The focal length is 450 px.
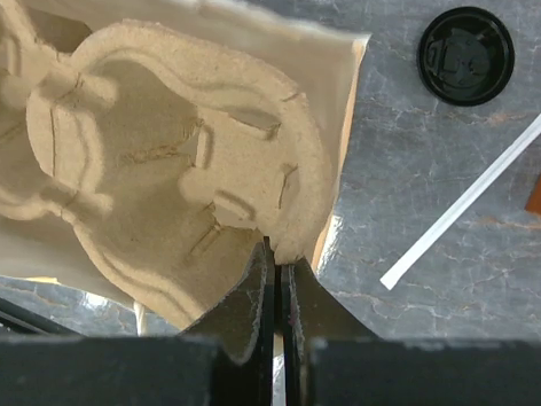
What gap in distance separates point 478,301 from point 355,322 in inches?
16.24

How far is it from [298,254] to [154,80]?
82mm

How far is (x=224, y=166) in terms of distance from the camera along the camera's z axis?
0.593 ft

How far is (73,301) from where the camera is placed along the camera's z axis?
0.47 metres

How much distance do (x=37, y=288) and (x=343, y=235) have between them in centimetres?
31.6

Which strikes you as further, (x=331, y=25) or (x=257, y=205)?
(x=331, y=25)

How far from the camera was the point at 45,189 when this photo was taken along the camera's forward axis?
191 mm

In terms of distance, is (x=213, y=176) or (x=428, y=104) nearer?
(x=213, y=176)

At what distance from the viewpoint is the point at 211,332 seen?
77 millimetres

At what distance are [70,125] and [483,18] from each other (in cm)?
38.1

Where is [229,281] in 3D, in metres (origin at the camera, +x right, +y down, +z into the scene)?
(-0.015, 0.029, 0.168)

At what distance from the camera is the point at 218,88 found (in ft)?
0.39

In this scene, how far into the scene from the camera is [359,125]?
430 millimetres

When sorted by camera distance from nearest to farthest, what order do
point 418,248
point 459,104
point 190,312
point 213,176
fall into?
point 190,312 → point 213,176 → point 459,104 → point 418,248

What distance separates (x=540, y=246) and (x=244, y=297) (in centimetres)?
43.2

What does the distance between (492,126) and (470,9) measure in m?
0.11

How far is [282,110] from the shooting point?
4.47 inches

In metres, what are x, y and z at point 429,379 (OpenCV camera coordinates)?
(0.011, 0.013, 0.032)

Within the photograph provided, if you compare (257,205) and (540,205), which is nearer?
(257,205)

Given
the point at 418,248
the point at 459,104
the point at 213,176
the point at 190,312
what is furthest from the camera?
the point at 418,248

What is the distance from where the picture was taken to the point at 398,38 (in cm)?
41.9

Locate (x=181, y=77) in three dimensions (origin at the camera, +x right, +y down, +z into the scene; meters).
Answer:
(-0.025, -0.035, 0.125)

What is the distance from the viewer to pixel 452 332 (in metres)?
0.45
